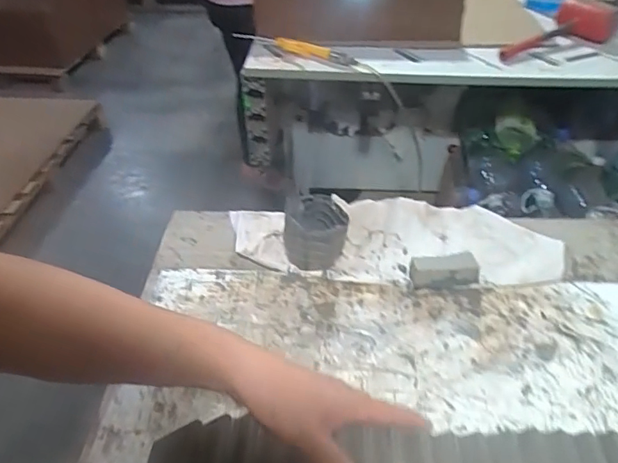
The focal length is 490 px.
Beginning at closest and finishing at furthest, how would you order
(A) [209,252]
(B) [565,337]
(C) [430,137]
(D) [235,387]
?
1. (D) [235,387]
2. (B) [565,337]
3. (A) [209,252]
4. (C) [430,137]

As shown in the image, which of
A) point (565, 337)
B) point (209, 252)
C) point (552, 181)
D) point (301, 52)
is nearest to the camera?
point (565, 337)

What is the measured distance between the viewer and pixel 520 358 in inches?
18.66

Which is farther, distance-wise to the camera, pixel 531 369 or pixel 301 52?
pixel 301 52

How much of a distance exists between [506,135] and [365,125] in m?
0.460

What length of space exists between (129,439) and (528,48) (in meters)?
1.113

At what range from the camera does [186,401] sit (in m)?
0.440

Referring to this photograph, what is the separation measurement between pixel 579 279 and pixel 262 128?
2.904 ft

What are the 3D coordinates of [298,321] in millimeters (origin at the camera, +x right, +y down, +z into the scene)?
(-11, 94, 508)

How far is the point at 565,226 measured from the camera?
63.5cm

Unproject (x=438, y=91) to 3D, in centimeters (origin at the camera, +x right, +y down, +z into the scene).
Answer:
(37.3, -40.5, 140.3)

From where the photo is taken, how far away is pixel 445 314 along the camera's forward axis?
516mm

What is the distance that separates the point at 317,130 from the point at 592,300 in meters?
1.173

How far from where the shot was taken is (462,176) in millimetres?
1467

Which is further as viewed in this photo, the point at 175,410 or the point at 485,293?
the point at 485,293

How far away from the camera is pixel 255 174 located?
2506 millimetres

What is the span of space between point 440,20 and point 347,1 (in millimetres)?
240

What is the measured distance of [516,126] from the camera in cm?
125.9

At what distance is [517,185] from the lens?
1.357 metres

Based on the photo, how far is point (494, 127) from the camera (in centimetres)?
126.5

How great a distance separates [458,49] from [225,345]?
3.375 ft

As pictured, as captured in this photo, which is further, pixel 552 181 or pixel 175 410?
pixel 552 181

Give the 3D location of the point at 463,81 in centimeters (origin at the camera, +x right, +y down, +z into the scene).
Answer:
(33.3, -32.4, 105.0)
